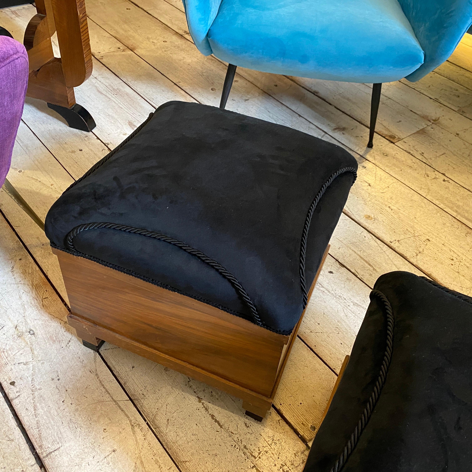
the black metal sled foot @ column 75, row 116 width across = 2.5 inches
further back: the black metal chair leg @ column 374, row 111 or the braided cord edging @ column 177, row 245 = the black metal chair leg
the black velvet pouf @ column 210, row 210 overall length = 17.1 inches
the braided cord edging @ column 177, row 245 grip opening = 0.3 inches
the black metal chair leg @ column 374, row 111–the wooden base of pouf @ column 177, row 331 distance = 35.8 inches
more distant of the black metal sled foot @ column 75, row 116 / the wooden base of pouf @ column 177, row 331 = the black metal sled foot
distance the black metal sled foot @ column 75, row 116 to the braided cord edging @ column 177, row 245 = 34.7 inches
